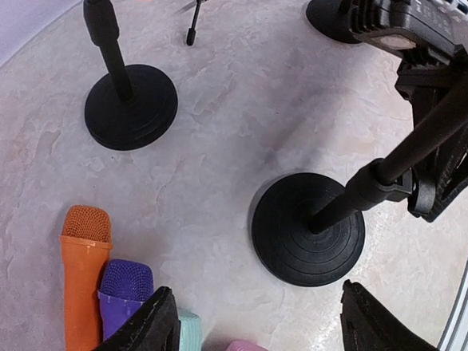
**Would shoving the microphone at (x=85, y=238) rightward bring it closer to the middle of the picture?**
yes

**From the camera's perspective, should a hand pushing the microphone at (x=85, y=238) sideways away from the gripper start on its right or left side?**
right

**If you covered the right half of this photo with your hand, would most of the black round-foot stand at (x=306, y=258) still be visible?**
no

